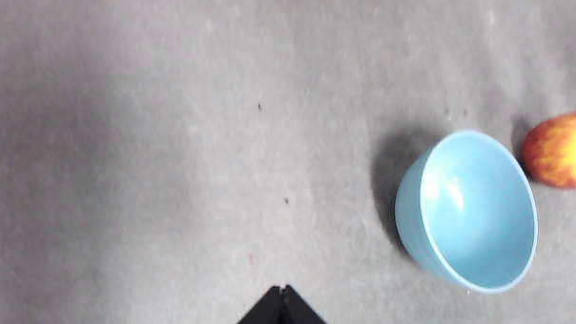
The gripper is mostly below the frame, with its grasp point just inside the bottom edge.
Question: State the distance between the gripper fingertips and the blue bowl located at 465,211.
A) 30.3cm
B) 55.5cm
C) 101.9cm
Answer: A

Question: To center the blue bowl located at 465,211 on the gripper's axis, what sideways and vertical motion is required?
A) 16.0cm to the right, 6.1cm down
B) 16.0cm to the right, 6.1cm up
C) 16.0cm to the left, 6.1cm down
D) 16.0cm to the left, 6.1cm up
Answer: A

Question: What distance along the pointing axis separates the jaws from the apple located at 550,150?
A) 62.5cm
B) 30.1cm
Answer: B

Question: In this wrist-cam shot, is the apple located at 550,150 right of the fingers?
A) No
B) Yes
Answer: B

